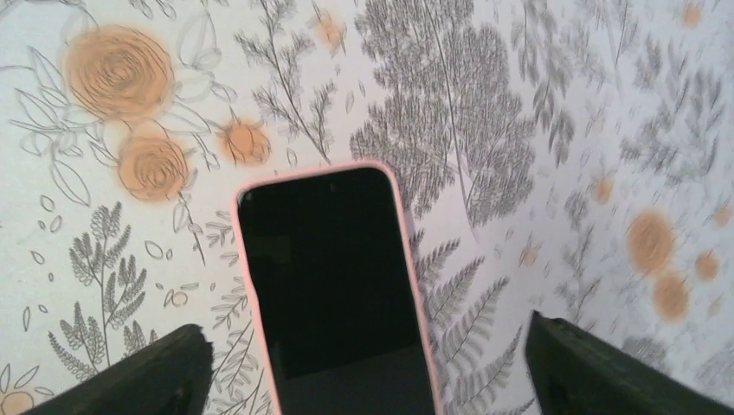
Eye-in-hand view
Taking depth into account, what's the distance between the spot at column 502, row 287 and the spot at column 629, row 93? 0.150 m.
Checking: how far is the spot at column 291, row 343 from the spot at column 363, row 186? 0.078 m.
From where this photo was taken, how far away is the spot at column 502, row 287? 0.205 m.
